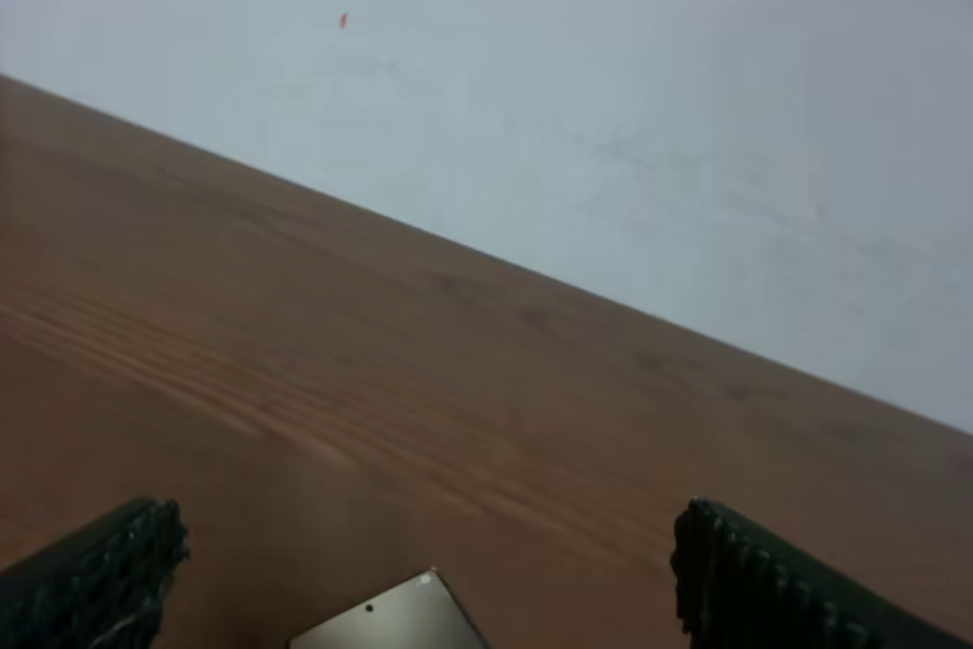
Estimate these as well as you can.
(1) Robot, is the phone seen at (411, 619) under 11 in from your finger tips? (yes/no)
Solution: yes
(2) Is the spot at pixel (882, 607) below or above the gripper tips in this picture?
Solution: below
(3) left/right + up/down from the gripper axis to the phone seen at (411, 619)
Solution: left: 0.3 in; down: 5.9 in
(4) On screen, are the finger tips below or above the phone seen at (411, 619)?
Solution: above
